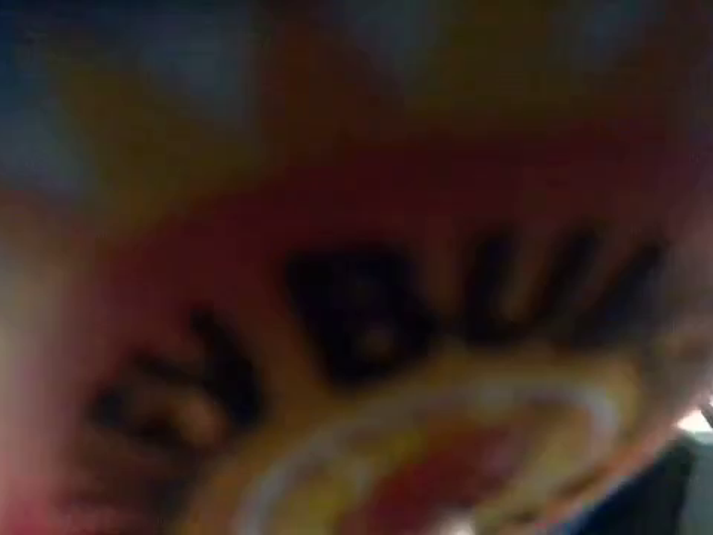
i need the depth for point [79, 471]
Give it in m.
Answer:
0.04 metres.
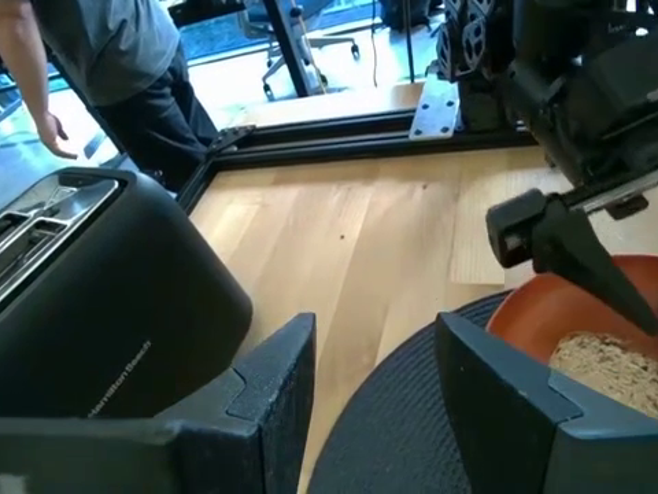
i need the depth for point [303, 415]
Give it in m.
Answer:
0.09 metres.
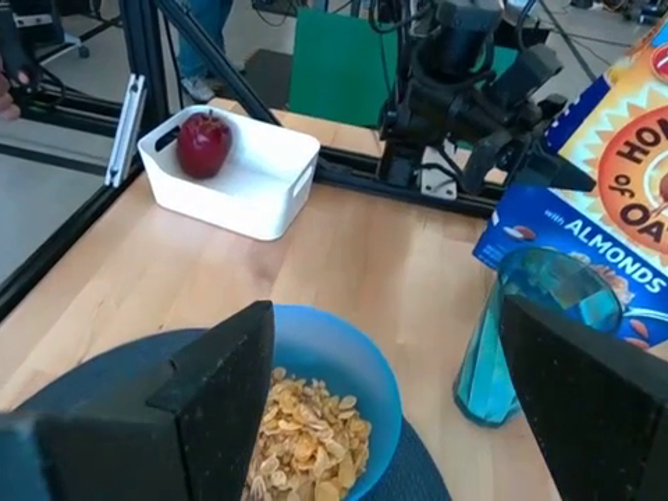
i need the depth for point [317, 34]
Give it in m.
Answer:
1.66 metres.
